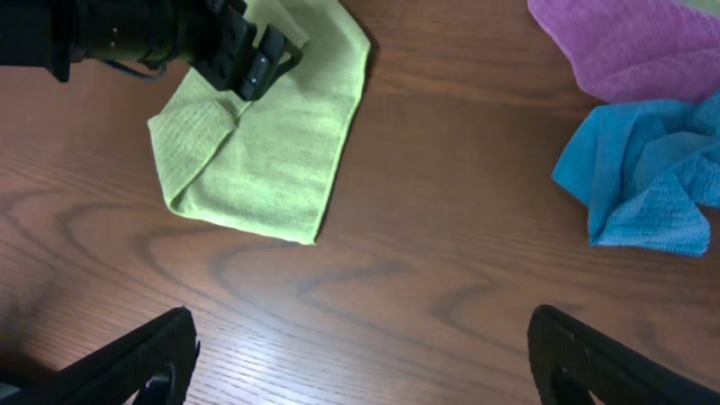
The spot at pixel (x=161, y=298) further away than the spot at pixel (x=522, y=365)?
(1) No
(2) Yes
2

Say the depth of the spot at pixel (x=631, y=195).
(1) 175 mm
(2) 294 mm
2

Which sits closer to the camera, the spot at pixel (x=656, y=171) or the spot at pixel (x=604, y=33), in this frame?
(1) the spot at pixel (x=656, y=171)
(2) the spot at pixel (x=604, y=33)
1

Can you measure the spot at pixel (x=522, y=365) to the spot at pixel (x=618, y=97)?
(1) 258 mm
(2) 381 mm
(3) 561 mm
1

How far off is the spot at pixel (x=618, y=97) from whoever took this picture?
(1) 1360 mm
(2) 531 mm
(3) 332 mm
(4) 850 mm
3

What's the 3D distance the spot at pixel (x=604, y=33) to the spot at pixel (x=656, y=171)?
(1) 365 mm
(2) 149 mm
(3) 95 mm
(4) 233 mm
2

